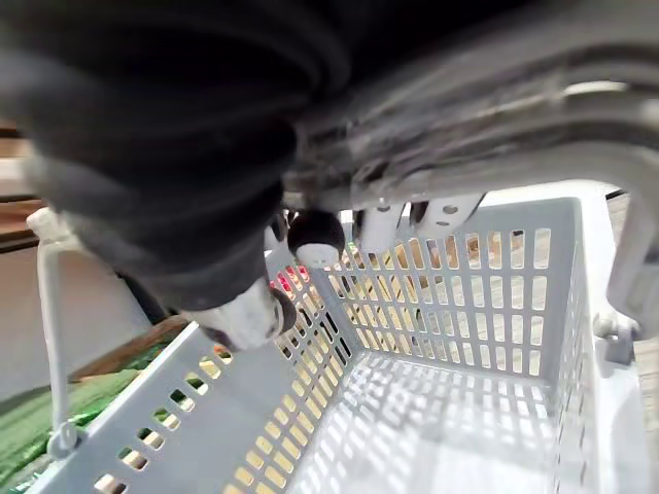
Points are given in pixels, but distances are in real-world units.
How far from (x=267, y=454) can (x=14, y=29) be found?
337 mm

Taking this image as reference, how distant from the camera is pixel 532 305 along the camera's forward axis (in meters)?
0.256

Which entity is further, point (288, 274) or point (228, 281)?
point (288, 274)

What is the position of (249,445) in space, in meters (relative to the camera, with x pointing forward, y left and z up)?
(0.285, 0.065, -0.170)

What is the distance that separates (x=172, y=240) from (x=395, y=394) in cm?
33.1

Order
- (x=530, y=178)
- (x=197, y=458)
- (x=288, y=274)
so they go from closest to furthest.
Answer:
(x=530, y=178), (x=197, y=458), (x=288, y=274)

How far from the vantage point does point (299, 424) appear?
1.060 ft

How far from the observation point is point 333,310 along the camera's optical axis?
0.365 m

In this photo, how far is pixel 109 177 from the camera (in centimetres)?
5.1

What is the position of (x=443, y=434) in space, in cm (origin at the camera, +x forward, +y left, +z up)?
(28.7, -11.3, -16.2)

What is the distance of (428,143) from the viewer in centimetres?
6.4

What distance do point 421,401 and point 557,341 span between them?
0.137 m

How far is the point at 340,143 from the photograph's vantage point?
0.070 meters

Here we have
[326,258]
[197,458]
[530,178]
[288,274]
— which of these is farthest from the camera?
[288,274]

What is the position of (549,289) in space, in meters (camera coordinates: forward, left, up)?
(0.231, -0.170, -0.023)

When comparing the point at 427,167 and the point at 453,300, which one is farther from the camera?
the point at 453,300

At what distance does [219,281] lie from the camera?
75mm

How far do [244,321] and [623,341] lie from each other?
0.128 m

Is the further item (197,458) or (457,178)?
(197,458)

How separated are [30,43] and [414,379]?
0.373m

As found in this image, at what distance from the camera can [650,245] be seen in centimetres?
6.1

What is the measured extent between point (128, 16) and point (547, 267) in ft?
0.845

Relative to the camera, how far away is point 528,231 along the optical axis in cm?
20.9
